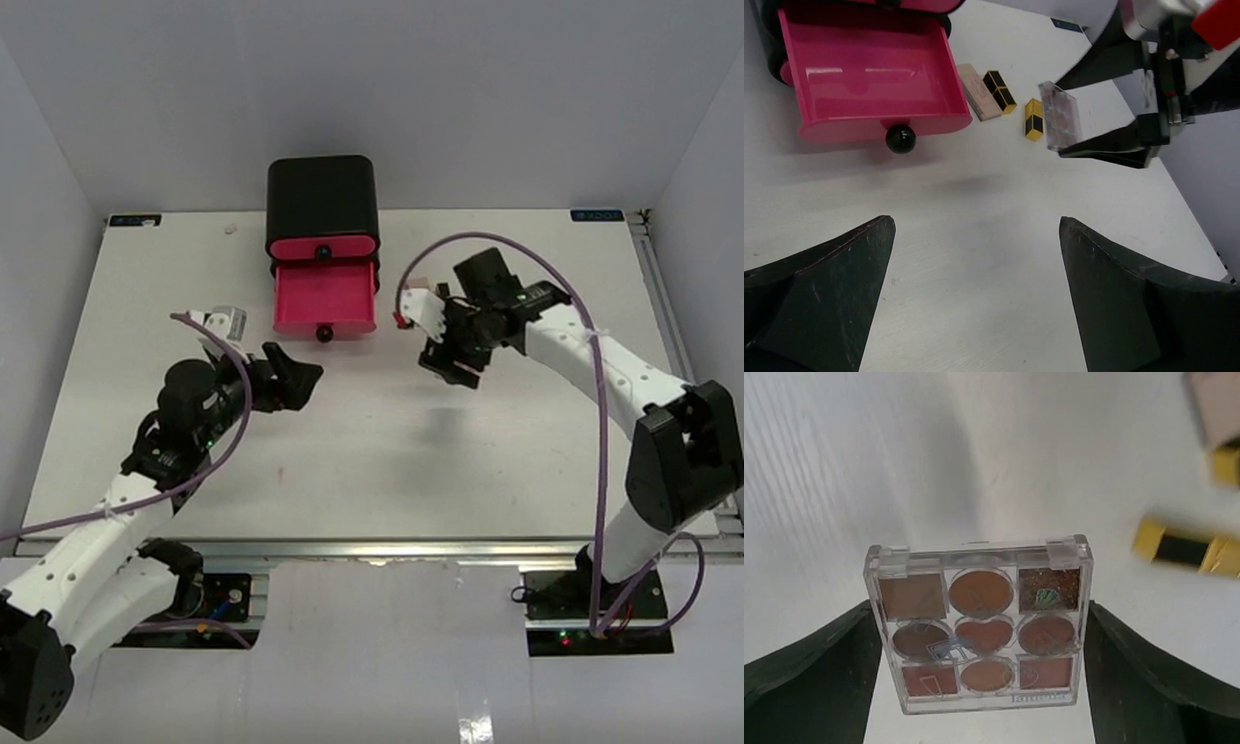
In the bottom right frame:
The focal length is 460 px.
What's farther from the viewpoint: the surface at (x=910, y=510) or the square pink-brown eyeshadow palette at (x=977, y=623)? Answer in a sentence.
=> Of the pair the surface at (x=910, y=510) and the square pink-brown eyeshadow palette at (x=977, y=623), the one farther out is the surface at (x=910, y=510).
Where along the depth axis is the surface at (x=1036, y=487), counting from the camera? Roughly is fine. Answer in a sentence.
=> The depth of the surface at (x=1036, y=487) is 26 cm.
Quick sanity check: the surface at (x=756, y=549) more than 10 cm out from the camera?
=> Yes
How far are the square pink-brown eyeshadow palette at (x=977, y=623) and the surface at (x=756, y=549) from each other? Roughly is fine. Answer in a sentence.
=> The actual distance between the square pink-brown eyeshadow palette at (x=977, y=623) and the surface at (x=756, y=549) is close to 16 cm.
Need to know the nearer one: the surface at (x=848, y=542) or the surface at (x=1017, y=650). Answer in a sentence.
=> Measured from the camera, the closer of the surface at (x=848, y=542) and the surface at (x=1017, y=650) is the surface at (x=1017, y=650).
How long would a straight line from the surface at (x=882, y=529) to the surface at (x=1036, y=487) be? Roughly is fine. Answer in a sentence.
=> The surface at (x=882, y=529) and the surface at (x=1036, y=487) sit about 9 cm from each other.
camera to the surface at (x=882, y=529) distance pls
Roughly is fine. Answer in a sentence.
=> The surface at (x=882, y=529) lies at roughly 25 cm from the camera.
